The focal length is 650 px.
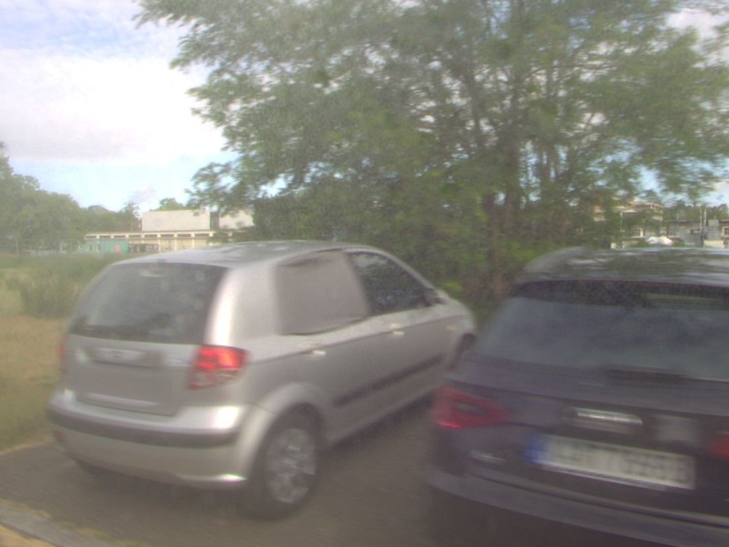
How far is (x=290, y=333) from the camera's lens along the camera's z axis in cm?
383

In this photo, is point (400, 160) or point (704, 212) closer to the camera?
point (400, 160)

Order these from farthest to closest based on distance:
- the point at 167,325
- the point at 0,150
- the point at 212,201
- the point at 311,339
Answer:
the point at 0,150 > the point at 212,201 > the point at 167,325 > the point at 311,339

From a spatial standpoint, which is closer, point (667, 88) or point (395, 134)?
point (395, 134)

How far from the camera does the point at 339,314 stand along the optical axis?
14.0 ft

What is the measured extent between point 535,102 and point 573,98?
0.61 m

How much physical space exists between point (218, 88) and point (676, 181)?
795cm

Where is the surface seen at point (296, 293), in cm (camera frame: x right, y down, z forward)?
(-41, 11, 397)

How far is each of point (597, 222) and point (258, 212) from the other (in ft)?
33.7

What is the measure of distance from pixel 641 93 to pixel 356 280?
6.42m

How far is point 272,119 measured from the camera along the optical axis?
8119 mm

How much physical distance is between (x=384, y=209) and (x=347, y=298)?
4.82 m

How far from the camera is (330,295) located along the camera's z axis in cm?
426

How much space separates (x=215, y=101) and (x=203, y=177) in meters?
2.19

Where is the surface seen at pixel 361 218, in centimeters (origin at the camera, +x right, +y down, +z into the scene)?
(-3, -62, 757)

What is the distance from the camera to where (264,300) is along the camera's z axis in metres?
3.75

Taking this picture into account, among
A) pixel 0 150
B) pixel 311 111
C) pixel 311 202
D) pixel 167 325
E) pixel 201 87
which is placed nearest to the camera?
pixel 167 325

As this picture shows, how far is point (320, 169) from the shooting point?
30.2 feet

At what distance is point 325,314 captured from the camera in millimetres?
4165

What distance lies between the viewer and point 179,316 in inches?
160

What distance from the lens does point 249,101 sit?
22.7 feet

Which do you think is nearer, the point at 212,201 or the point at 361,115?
the point at 361,115

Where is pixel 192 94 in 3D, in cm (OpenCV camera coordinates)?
(-171, -172, 656)
